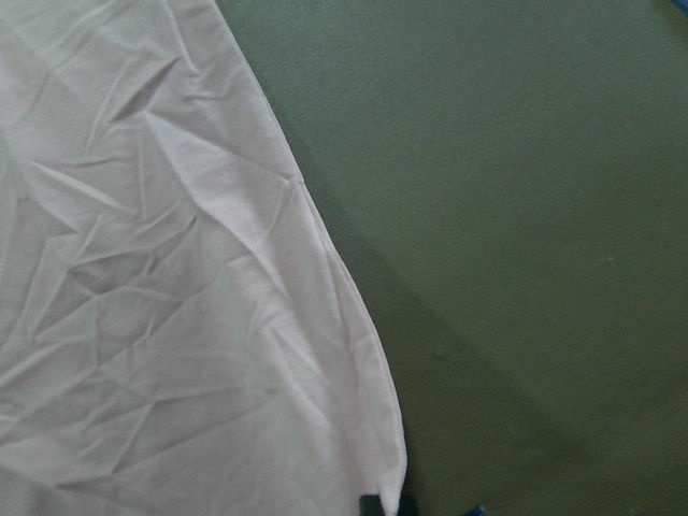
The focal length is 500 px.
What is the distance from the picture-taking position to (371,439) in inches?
6.87

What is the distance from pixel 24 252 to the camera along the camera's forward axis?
208 millimetres

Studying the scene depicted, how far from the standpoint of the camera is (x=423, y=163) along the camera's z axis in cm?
20.2

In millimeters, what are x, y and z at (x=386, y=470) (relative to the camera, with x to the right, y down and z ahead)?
(14, 72, 167)

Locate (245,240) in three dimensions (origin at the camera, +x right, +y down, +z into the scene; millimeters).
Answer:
(-40, -7, 201)

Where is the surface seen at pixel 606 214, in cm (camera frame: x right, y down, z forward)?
(10.1, -1.6, 19.3)

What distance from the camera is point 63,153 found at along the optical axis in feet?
0.70

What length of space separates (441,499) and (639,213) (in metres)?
0.13

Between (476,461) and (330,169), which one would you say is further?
(330,169)

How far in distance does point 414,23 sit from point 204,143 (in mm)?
103

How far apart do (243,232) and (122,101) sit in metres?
0.08

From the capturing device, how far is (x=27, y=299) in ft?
0.67

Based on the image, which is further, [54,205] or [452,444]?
[54,205]

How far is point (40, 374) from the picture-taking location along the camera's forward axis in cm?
19.8

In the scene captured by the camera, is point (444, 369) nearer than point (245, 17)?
Yes

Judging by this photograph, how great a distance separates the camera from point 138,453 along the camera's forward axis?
19.0 centimetres

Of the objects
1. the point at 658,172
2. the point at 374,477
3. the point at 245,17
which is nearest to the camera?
the point at 374,477

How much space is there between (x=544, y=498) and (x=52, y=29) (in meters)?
0.28

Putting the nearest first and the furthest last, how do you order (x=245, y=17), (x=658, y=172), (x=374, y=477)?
1. (x=374, y=477)
2. (x=658, y=172)
3. (x=245, y=17)

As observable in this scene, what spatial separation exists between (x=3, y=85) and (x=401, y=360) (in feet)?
0.70

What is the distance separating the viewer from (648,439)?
0.18 metres

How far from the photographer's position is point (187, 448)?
0.19 m

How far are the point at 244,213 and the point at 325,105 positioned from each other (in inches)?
2.23
